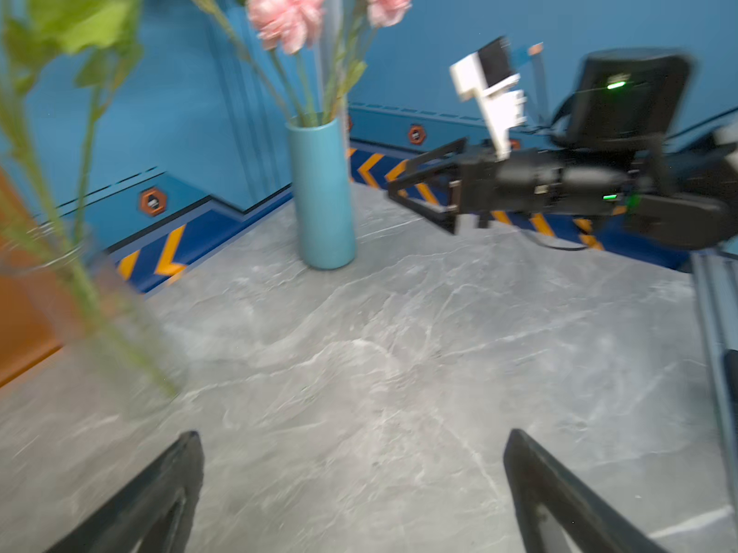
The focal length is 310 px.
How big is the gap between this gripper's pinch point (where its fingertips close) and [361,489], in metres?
0.247

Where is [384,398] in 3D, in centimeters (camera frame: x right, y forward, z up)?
(1.7, 36.2, -13.2)

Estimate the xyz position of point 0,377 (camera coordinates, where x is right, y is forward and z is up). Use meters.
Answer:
(-0.496, 0.395, -0.128)

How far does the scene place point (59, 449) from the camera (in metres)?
0.323

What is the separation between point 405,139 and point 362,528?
672 millimetres

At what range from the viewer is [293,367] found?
392 millimetres

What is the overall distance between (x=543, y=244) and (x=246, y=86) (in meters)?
0.604

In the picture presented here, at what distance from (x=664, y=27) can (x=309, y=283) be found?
59.5 centimetres

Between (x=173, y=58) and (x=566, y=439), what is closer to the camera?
(x=566, y=439)

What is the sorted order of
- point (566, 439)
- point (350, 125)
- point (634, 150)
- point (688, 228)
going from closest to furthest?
point (688, 228) < point (634, 150) < point (566, 439) < point (350, 125)

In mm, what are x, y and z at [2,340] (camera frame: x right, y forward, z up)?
(-483, 385, -79)

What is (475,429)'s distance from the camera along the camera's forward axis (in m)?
0.338

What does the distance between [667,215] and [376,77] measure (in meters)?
0.599

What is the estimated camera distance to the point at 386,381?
0.378 m

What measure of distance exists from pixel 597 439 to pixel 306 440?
11.82 inches

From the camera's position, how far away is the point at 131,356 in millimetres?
324

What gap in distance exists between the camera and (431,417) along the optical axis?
346 millimetres

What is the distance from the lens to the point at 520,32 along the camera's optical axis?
0.508 metres

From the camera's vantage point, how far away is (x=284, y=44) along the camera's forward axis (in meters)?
0.305

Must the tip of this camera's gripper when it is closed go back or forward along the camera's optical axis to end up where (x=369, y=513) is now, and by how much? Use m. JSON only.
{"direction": "forward", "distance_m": 0.189}

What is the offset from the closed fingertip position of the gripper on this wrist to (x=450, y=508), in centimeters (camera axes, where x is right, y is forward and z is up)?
(7.8, 19.3, -14.7)

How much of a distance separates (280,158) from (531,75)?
50.5cm

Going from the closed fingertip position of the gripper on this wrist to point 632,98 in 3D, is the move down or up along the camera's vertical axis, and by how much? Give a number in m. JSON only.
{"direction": "up", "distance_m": 0.173}

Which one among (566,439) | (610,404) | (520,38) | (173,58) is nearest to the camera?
(566,439)

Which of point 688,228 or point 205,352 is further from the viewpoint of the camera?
point 205,352

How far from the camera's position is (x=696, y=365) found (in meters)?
0.391

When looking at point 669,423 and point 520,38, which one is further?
point 520,38
